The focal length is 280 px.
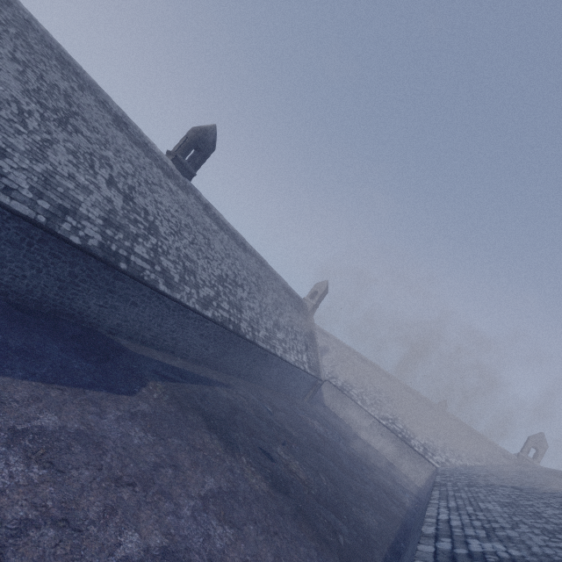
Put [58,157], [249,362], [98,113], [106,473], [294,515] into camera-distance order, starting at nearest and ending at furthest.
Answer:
[106,473], [294,515], [58,157], [98,113], [249,362]

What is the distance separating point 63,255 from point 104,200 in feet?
10.1

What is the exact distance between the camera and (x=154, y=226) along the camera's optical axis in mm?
14641

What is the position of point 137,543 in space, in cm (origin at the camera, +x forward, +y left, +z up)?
(542, 277, -505)

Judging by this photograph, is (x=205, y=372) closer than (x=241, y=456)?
No

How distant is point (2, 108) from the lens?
952cm

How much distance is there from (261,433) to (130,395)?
7.41m

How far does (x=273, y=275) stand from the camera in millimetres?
28312

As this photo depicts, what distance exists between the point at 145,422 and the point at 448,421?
4015 cm

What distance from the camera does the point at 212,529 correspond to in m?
6.90

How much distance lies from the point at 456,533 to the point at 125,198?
16977 mm

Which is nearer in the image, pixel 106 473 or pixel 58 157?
pixel 106 473

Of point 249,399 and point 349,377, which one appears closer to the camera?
point 249,399

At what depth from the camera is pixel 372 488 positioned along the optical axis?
735 inches

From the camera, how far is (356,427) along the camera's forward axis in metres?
35.8

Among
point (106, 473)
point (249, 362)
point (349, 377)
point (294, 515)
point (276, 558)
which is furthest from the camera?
point (349, 377)

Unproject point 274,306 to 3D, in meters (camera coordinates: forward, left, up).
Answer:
(25.70, 0.60, -2.29)

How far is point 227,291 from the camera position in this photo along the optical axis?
757 inches

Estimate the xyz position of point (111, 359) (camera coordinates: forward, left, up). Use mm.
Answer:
(10961, 6628, -3066)

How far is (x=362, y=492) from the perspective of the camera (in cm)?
1666

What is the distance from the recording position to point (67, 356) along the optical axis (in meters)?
9.27

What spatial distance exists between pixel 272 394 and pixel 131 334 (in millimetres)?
13721

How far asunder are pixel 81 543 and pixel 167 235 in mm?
12979
